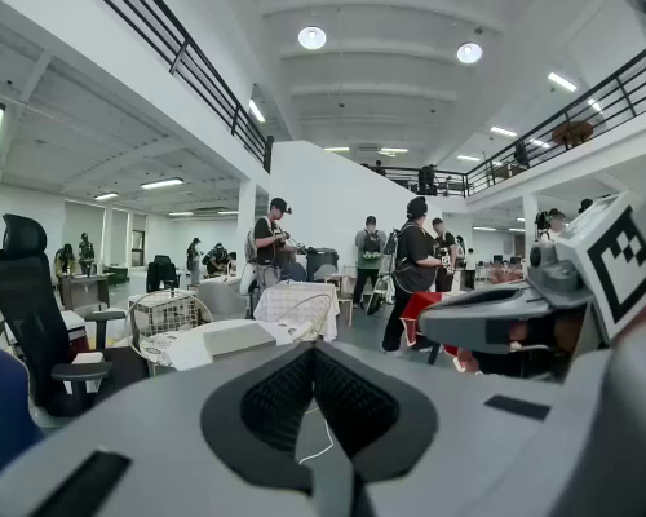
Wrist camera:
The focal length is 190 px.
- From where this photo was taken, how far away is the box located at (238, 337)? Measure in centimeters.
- 67.5 cm
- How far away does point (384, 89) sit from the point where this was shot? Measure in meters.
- 4.719 m
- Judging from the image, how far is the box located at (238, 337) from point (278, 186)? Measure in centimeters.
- 403.2 cm
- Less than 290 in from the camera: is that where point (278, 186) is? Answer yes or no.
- yes
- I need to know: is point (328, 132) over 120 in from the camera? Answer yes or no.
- yes
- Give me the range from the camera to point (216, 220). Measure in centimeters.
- 559.9 cm
